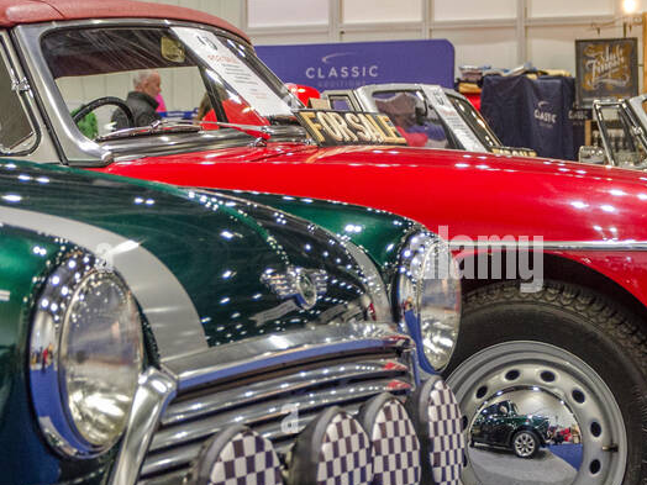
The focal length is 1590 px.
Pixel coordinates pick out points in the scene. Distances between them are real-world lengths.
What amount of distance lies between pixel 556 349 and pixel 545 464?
0.31m

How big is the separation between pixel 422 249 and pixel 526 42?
17368mm

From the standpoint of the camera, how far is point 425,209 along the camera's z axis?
439 cm

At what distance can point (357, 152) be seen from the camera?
476 cm

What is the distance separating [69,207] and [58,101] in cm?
207

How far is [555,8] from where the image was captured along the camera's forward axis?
20256mm

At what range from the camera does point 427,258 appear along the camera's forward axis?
3301mm

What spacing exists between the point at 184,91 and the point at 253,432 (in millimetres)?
2946

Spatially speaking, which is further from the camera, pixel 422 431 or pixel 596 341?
pixel 596 341

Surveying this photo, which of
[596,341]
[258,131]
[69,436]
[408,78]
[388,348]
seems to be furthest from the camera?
[408,78]

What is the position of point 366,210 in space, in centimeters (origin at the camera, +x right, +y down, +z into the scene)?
(9, -7, 346)

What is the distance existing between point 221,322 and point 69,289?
13.1 inches

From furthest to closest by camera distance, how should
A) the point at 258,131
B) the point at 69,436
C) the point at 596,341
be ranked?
the point at 258,131 > the point at 596,341 > the point at 69,436

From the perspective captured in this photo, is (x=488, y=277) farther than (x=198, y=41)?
No

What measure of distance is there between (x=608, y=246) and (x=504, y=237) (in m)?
0.29

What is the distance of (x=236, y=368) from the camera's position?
250 centimetres

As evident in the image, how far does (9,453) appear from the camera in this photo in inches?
90.3

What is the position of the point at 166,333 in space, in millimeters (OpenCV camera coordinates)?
(-240, 141, 2476)

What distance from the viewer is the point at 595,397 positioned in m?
4.21

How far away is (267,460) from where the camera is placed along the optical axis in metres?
2.49

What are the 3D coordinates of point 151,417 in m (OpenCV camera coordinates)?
(-0.25, 0.26, 2.37)

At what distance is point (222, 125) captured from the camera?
4.87m
